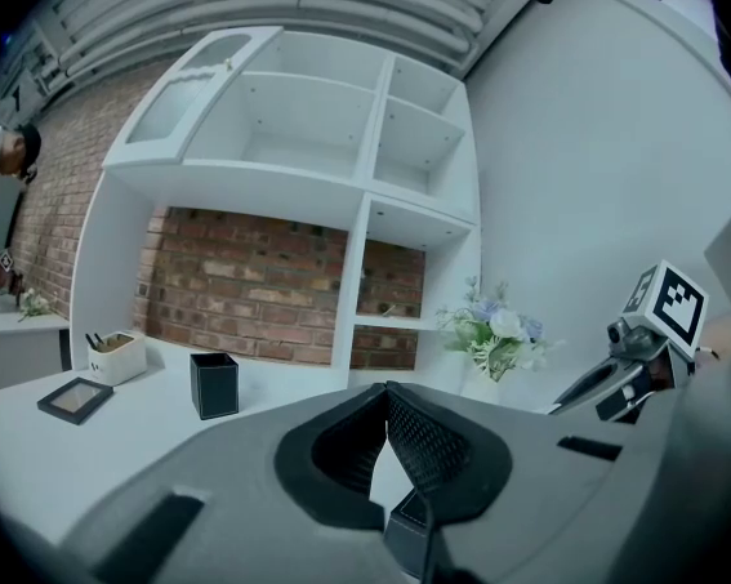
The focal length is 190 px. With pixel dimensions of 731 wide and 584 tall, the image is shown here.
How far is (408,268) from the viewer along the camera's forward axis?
67.9cm

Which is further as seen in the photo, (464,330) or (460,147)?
(460,147)

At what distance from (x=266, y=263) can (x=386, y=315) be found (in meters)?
0.424

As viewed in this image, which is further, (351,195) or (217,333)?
(217,333)

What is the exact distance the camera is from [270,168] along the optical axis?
309 mm

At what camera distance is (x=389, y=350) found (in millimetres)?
655

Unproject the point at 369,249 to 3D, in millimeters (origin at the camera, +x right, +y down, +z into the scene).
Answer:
(13, -144, 647)

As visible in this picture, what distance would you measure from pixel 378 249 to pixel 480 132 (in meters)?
0.933

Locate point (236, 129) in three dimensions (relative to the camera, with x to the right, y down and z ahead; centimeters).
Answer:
(-37.9, -46.4, 40.6)

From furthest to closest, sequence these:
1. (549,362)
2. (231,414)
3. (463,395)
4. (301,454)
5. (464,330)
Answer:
1. (549,362)
2. (231,414)
3. (463,395)
4. (464,330)
5. (301,454)

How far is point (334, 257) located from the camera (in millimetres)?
626

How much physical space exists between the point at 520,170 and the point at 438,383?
849 millimetres

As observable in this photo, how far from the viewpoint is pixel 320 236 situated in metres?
0.616

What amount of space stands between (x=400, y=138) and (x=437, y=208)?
33.3 centimetres

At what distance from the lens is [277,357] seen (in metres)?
0.571

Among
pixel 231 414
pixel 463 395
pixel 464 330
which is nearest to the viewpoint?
pixel 464 330

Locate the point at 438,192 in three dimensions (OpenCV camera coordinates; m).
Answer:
(0.238, -0.326, 0.569)

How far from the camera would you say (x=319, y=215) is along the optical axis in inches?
19.47

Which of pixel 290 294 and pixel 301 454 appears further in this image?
pixel 290 294

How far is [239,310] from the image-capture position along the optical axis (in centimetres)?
55.1

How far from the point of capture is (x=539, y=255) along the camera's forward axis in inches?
19.88

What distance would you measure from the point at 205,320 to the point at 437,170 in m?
0.913

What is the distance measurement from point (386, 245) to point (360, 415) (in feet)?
2.053
